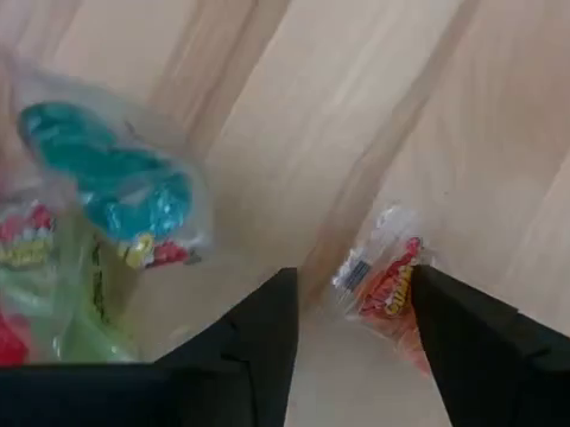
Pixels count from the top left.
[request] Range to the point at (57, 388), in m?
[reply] Approximately 0.036 m
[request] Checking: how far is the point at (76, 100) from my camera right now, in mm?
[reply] Approximately 92 mm
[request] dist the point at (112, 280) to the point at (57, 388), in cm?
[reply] Approximately 6.3 cm
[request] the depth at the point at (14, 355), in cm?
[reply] Approximately 9.3 cm
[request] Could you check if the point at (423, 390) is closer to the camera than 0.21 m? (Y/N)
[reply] Y
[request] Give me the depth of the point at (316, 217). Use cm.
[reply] Approximately 9.6 cm
